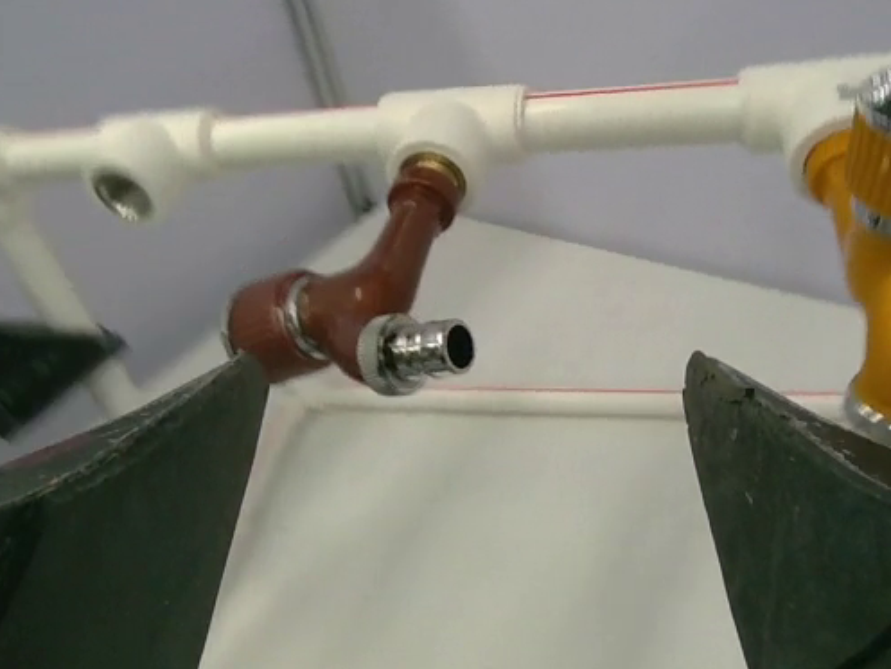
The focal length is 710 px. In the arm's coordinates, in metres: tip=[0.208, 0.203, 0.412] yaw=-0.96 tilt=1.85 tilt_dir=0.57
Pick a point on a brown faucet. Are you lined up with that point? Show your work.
Brown faucet: pixel (340, 301)
Going straight down, the gripper lands: below the image
Offset right in the image ≈ -0.049 m
Offset up in the image ≈ 0.070 m
Image right, in the arm's axes = (cos(yaw), sin(yaw)) = (cos(-0.96), sin(-0.96)) = (0.574, -0.819)
Image up, in the arm's axes = (-sin(yaw), cos(yaw)) = (0.819, 0.574)
Move = offset right × image right + offset up × image up = -0.049 × (0.574, -0.819) + 0.070 × (0.819, 0.574) = (0.029, 0.080) m
New position = tip + move = (0.208, 0.203) + (0.029, 0.080) = (0.237, 0.283) m
Length of the move = √(0.029² + 0.080²) = 0.085 m
Lined up (within 0.02 m)? 0.085 ≥ 0.02, so no
